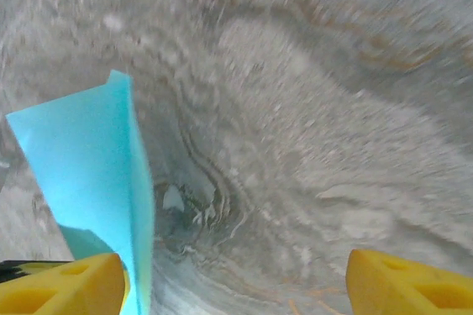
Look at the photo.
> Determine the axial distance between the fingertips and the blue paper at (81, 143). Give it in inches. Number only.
3.9
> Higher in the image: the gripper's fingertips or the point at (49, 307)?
the gripper's fingertips
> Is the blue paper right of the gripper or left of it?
left
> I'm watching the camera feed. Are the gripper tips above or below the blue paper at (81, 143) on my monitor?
below
